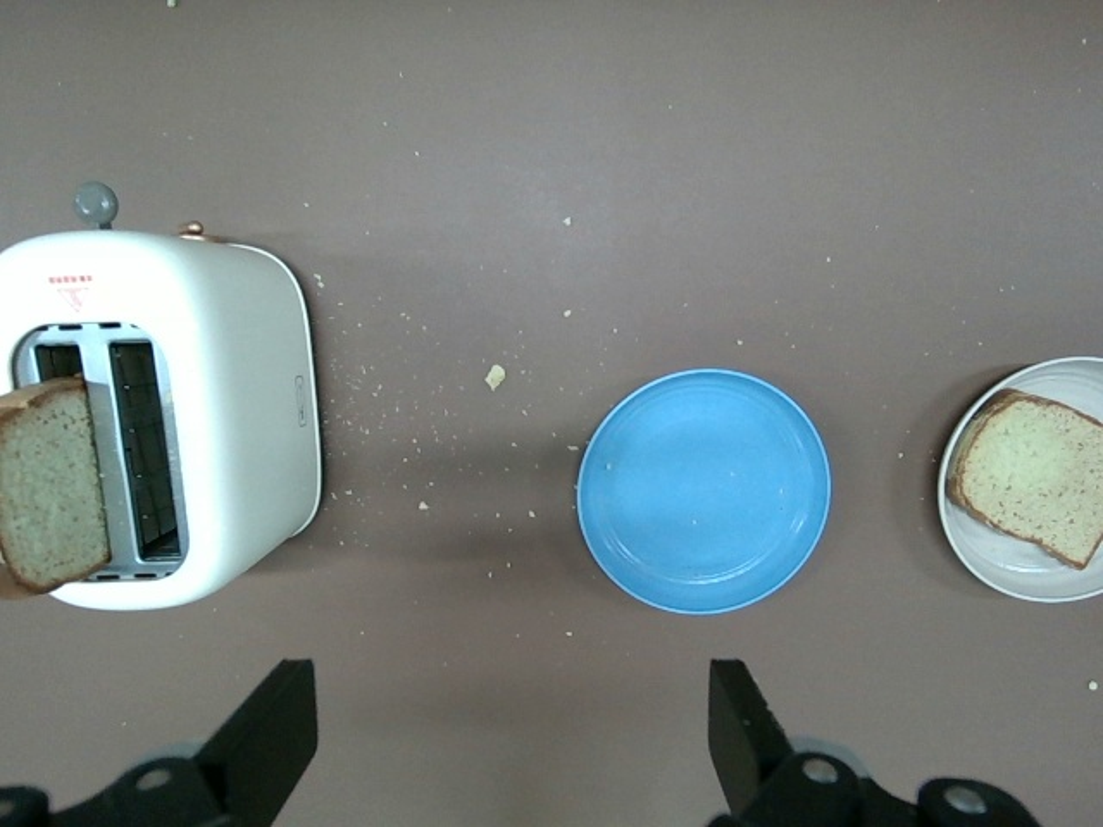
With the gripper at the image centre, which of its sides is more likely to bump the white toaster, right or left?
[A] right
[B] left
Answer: [B] left
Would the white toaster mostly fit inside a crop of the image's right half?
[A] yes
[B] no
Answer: [B] no
